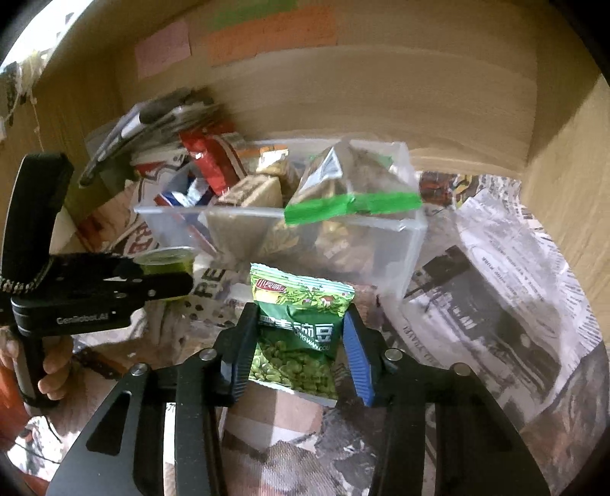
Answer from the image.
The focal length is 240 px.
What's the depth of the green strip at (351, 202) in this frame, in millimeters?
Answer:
128 mm
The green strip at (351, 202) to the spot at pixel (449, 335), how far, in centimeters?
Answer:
12.0 cm
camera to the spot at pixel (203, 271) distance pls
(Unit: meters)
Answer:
0.221 m
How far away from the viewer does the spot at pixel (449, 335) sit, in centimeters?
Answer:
13.9 cm
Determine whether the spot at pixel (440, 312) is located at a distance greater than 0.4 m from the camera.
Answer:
no
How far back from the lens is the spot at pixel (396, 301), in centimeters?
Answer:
17.1 cm
